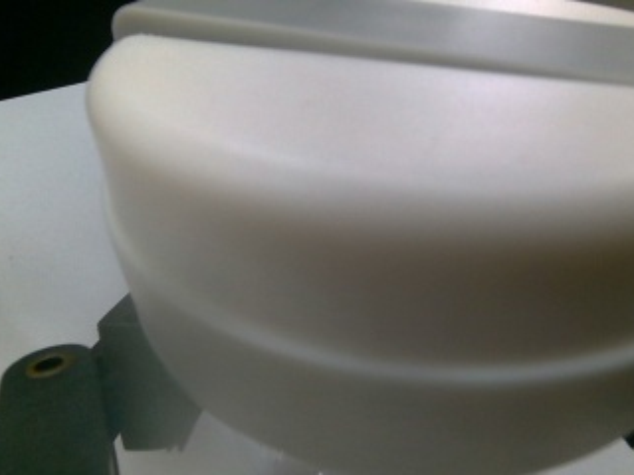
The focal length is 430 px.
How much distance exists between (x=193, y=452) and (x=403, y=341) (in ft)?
0.320

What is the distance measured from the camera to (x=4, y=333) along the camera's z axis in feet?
0.544

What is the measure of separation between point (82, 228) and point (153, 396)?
169 mm

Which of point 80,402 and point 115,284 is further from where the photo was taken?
point 115,284

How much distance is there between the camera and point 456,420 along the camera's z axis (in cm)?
6.1

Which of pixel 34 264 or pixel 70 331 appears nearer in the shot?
pixel 70 331

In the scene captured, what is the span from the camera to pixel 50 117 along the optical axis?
1.065 feet

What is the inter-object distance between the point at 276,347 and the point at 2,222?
22.0cm

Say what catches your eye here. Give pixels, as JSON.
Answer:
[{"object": "lid", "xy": [422, 226]}]

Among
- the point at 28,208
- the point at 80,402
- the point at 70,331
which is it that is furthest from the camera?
the point at 28,208

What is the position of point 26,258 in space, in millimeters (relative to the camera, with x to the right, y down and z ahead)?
(-129, 9, 199)

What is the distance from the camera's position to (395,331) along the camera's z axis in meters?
0.058

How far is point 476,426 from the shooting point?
2.41 inches

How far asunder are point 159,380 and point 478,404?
5.1cm

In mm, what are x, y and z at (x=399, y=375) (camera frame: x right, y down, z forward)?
(11, 19, 59)

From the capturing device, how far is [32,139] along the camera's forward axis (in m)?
0.297

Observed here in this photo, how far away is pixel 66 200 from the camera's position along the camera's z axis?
0.237 meters

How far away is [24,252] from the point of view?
20.3 centimetres
